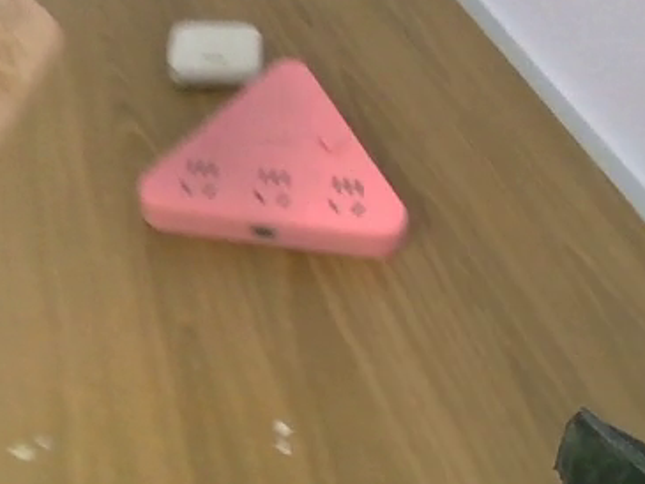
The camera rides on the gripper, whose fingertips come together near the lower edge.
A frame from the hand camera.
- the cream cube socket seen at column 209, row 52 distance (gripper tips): 43.0 centimetres.
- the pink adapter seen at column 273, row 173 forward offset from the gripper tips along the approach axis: 29.7 centimetres.
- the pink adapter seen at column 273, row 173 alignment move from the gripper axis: 1.0 centimetres to the right / 7.4 centimetres down.
